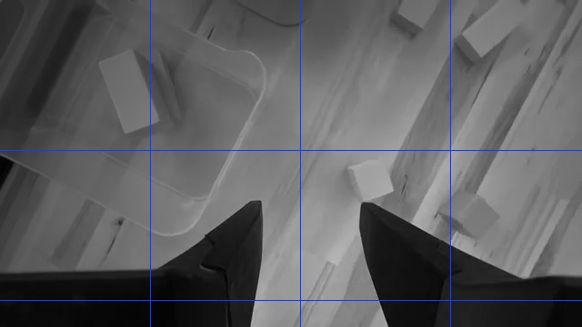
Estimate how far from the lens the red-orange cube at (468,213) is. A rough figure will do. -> The red-orange cube at (468,213) sits about 25cm away.
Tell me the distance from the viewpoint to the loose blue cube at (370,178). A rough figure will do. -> Looks like 25cm.
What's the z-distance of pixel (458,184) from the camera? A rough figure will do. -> About 28cm from the camera.
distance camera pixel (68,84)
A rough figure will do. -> The depth is 27cm.
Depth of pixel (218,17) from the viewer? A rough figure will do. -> The depth is 27cm.
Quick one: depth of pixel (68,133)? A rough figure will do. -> That's 27cm.
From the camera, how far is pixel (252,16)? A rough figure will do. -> Depth: 27cm.
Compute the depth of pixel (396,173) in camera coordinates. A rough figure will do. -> That's 28cm.
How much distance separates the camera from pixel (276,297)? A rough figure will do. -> Somewhere near 27cm.
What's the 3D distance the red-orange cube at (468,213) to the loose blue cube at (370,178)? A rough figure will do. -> 9cm or so.
